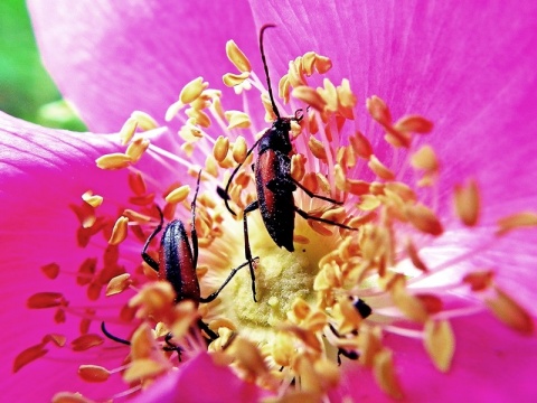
> What distance is the dark red beetle at pixel column 274, row 181 from the camera at, in cm? A rough figure will do.
9 cm.
> dist the dark red beetle at pixel column 274, row 181 to the yellow anther at pixel column 440, row 343, in cm? A rough figure will do.
2 cm.
> Depth reading at the spot at column 66, row 283, in cm? A rough figure will do.
9 cm.
> How much distance lies between the spot at column 66, row 283 and the spot at column 418, row 68, point to point, in cm? A rough figure will do.
3 cm.
> So how far away from us is the yellow anther at pixel column 440, row 343 in this picture, in cm? A rough figure will do.
7 cm.
> Range to the spot at column 116, row 166, in cm? A rough figure will do.
9 cm.
> i need the depth for the spot at column 328, row 149
(in cm) A rough figure will do.
9 cm.
